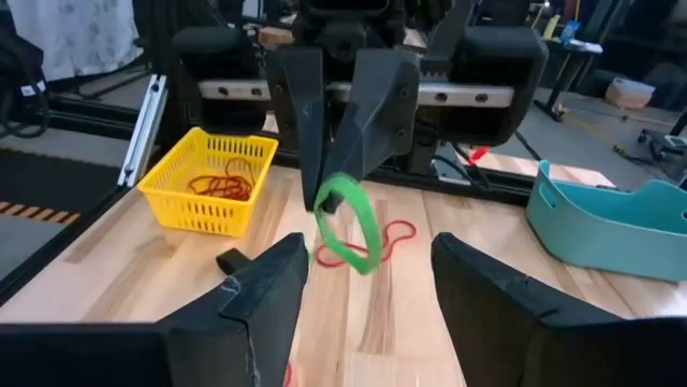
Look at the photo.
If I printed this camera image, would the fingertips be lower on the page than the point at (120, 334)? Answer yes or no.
No.
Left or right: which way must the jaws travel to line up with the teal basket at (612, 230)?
Measured against the claw, the teal basket at (612, 230) lies right.
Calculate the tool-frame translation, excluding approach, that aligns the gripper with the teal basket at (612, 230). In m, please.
The alignment correction needed for the teal basket at (612, 230) in gripper coordinates is 0.29 metres right and 0.12 metres down.
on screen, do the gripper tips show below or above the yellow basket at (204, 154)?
In the photo, the gripper tips are below the yellow basket at (204, 154).
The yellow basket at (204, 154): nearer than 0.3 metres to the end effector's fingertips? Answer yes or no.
no
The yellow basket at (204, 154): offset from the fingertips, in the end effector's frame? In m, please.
The hand-frame displacement from the fingertips to the yellow basket at (204, 154) is 0.19 metres left, 0.06 metres down and 0.35 metres forward.
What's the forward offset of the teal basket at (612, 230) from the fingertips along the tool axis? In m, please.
Projected onto the approach axis, the distance from the fingertips to the teal basket at (612, 230) comes to 0.25 metres.
